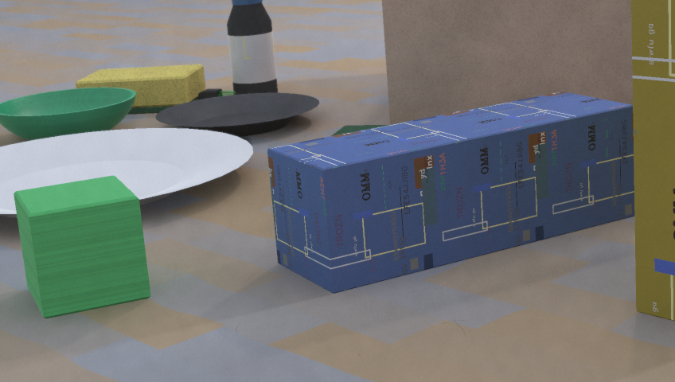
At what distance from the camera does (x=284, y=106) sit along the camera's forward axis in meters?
1.115

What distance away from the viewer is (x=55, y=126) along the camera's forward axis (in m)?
1.043

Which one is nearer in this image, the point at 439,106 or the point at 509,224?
the point at 509,224

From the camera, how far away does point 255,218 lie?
80.0 cm

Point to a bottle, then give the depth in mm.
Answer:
(251, 48), 1203 mm

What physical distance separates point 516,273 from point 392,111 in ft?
0.929

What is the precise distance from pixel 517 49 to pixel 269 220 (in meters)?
0.228

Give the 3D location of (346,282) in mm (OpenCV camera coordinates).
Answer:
(5, 48, 651)

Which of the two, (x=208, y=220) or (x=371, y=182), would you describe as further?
(x=208, y=220)

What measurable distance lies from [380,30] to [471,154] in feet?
3.174

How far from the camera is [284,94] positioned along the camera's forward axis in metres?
1.137

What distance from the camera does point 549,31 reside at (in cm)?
87.5

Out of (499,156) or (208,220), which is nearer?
(499,156)

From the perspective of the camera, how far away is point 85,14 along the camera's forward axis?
6.894ft

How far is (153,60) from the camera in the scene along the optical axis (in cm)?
152.2

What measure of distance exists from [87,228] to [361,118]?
1.552 ft

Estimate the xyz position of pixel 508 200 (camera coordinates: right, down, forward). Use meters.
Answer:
(0.095, 0.005, 0.691)

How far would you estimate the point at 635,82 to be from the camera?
561 millimetres

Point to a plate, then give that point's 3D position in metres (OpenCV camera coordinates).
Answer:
(239, 113), at (-0.089, -0.070, 1.126)
